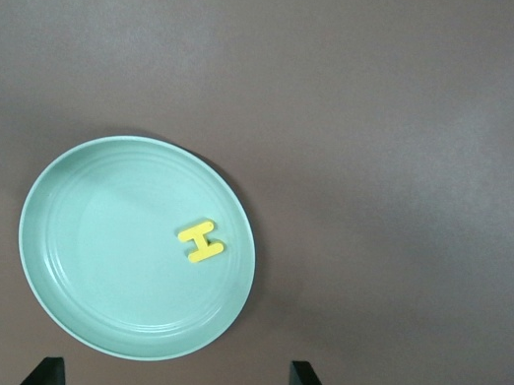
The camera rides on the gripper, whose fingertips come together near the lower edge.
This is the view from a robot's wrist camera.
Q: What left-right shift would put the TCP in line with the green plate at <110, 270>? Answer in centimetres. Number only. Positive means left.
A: 7.3
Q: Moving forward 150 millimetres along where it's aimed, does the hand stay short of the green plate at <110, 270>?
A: Yes
